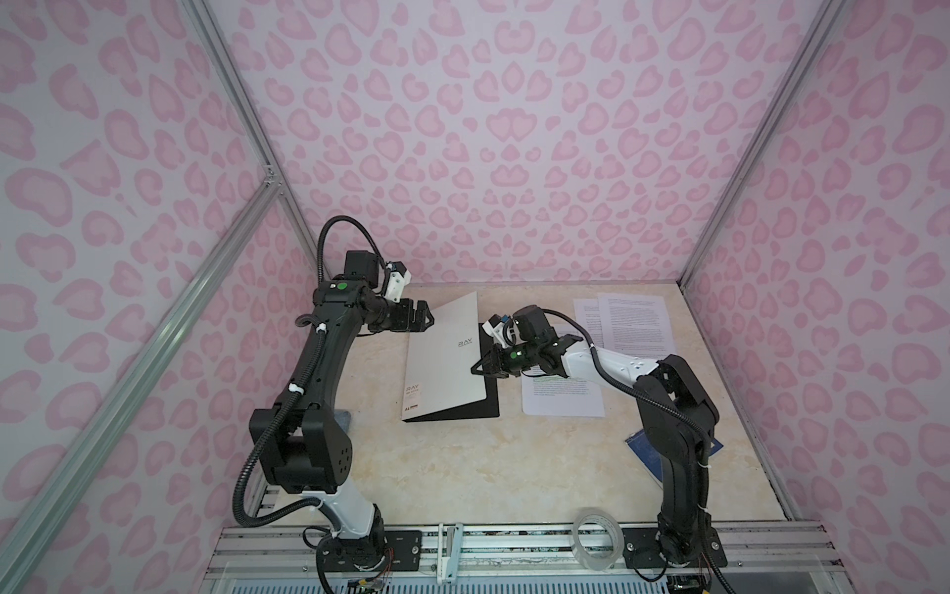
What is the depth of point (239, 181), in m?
0.83
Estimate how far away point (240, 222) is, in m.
0.81
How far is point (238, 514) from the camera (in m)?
0.39
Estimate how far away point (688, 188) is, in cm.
101.0
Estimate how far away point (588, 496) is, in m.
0.82
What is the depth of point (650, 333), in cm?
110.7
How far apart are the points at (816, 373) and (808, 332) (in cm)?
8.9
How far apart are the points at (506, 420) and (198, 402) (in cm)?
65.1
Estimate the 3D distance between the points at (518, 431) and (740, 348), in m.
0.66
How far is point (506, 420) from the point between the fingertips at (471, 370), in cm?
16.5
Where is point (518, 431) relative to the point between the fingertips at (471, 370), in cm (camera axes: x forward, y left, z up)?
3.5, -11.5, -15.6
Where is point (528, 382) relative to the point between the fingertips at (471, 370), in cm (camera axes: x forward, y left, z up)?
11.9, -14.9, -5.1
